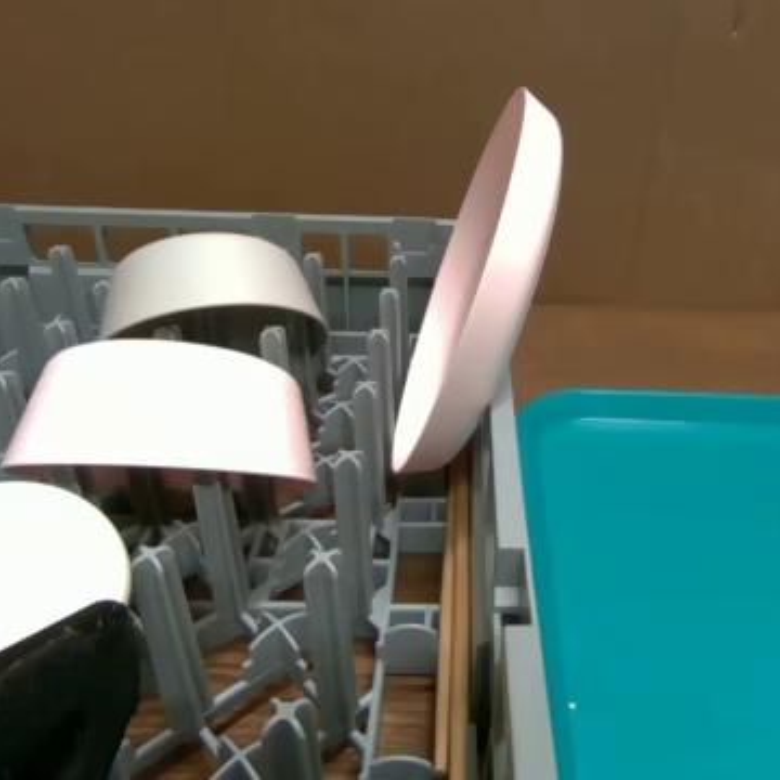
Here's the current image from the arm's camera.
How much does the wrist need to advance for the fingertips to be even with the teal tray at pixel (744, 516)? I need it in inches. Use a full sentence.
Only counting the approach direction, the teal tray at pixel (744, 516) is forward of the fingertip plane by 9.3 inches.
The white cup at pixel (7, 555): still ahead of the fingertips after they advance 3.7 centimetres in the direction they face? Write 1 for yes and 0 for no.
1
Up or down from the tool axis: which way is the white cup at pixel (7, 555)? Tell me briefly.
Shift down.
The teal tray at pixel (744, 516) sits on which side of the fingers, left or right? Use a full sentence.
In the photo, the teal tray at pixel (744, 516) is found to the right of the gripper.
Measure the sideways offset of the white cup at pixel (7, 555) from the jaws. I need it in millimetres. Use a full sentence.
To be in line with the white cup at pixel (7, 555), the fingertips should slide 120 millimetres to the left.
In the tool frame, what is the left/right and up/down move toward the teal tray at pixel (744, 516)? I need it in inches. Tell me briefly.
You'd move 5.6 inches to the right and 6.0 inches down.
